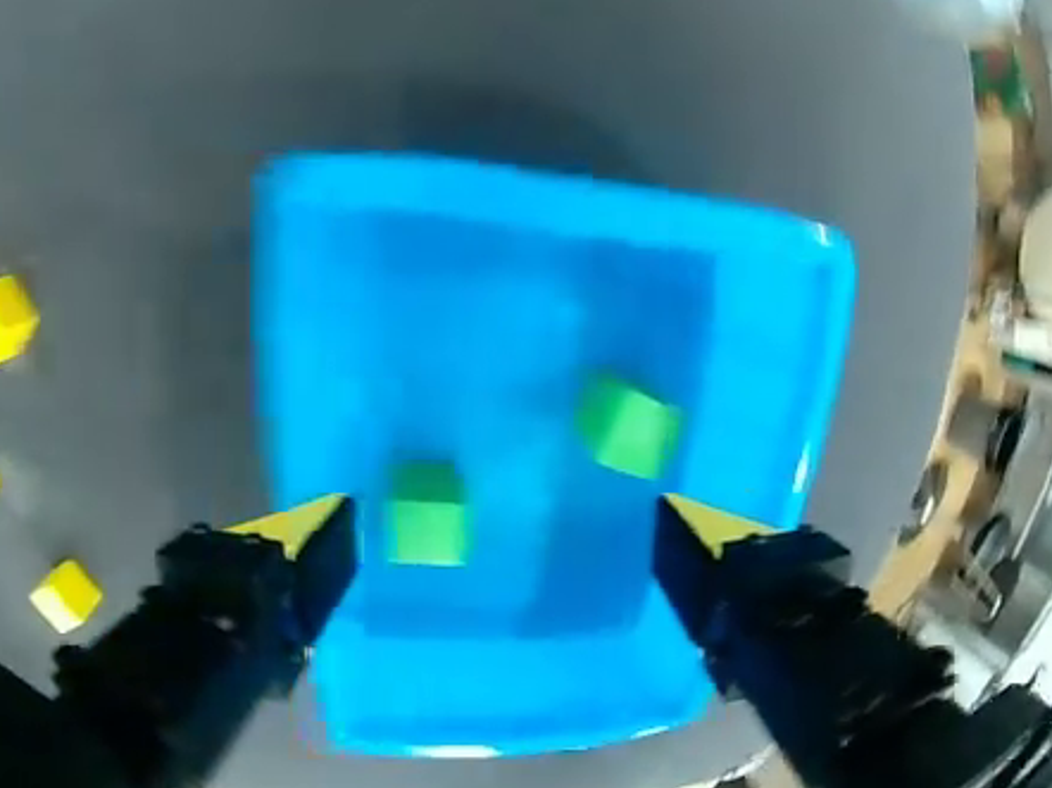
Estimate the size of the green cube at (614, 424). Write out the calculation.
Physical size ≈ 4.2 cm
Edges: (578, 406), (672, 452)
Size in the image = √((672 - 578)² + (452 - 406)²) = 105 px
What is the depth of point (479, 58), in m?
0.174
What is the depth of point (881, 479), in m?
0.259
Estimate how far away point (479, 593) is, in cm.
22.0
